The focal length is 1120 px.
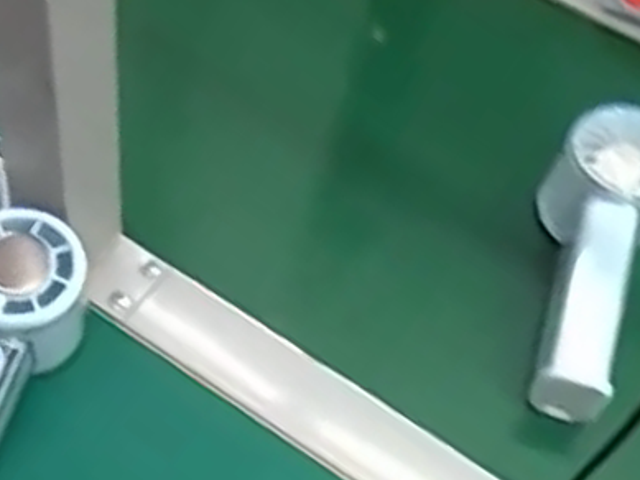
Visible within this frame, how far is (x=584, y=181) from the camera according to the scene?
22.29 inches

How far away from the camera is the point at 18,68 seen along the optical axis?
0.44 m

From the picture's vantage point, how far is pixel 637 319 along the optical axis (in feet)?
1.98

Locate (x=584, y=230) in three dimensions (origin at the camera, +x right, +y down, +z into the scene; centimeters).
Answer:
(12.6, -0.4, 55.3)

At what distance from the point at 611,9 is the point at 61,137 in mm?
381

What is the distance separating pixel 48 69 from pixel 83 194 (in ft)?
0.28

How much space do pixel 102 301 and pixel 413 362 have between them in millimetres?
381

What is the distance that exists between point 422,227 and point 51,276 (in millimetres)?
429

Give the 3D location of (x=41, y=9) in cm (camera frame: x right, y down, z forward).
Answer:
(-9.9, -8.2, 39.5)

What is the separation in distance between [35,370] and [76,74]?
0.14m

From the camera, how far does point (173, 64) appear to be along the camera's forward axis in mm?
1143

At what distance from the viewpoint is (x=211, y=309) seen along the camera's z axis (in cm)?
53.5

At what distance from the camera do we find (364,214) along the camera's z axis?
90.8 cm

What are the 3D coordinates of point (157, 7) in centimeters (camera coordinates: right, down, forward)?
(-16.1, -22.9, 110.1)

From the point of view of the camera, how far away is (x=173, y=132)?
1188mm

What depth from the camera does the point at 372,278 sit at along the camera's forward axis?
900 mm

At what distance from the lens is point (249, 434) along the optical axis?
0.48 meters

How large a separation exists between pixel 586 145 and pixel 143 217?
73.1 centimetres
